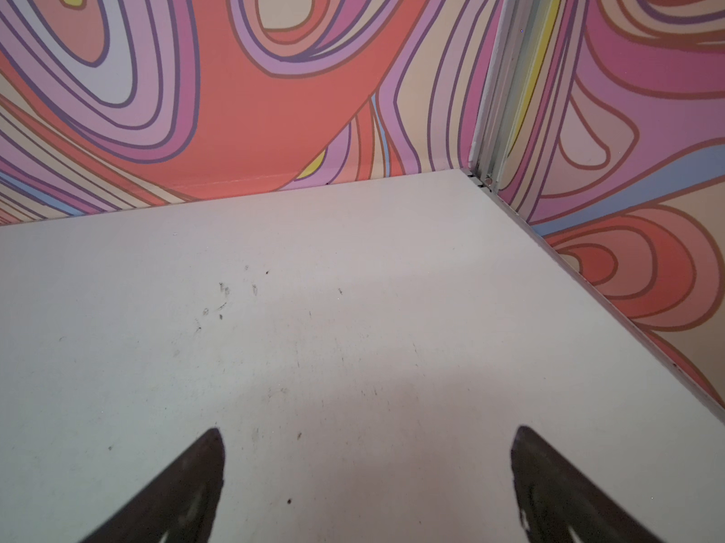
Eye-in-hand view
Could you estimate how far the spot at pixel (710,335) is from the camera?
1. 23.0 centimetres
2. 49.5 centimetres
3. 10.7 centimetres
1. 23.0 centimetres
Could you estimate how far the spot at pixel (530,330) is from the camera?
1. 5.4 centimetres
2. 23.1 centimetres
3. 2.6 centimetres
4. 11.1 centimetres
2. 23.1 centimetres
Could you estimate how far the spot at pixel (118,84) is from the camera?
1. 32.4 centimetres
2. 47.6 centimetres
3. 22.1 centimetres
1. 32.4 centimetres
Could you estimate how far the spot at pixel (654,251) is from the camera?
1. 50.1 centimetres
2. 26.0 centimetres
2. 26.0 centimetres
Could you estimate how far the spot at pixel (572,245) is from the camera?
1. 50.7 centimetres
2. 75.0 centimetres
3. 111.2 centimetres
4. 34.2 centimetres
4. 34.2 centimetres
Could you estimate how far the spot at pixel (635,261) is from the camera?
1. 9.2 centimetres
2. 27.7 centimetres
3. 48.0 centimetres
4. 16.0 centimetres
2. 27.7 centimetres
